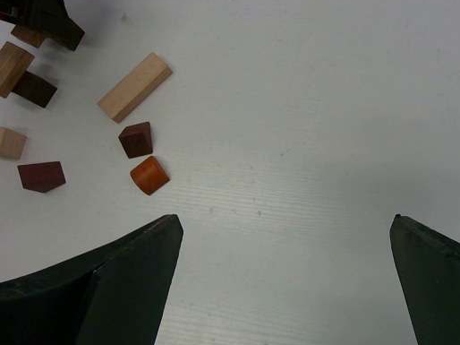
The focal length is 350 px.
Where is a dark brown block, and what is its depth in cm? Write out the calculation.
Position in the image: (42, 177)
Opposite edges: (40, 163), (43, 192)
Span in the image = √((43 − 40)² + (192 − 163)²) = 29 px
Real span ≈ 3.3 cm
Distance = focal length × real span ÷ span in the image = 350 × 3.3 ÷ 29 = 39.8 cm
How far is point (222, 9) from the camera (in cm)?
43.5
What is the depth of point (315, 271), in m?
0.35
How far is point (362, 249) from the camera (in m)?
0.35
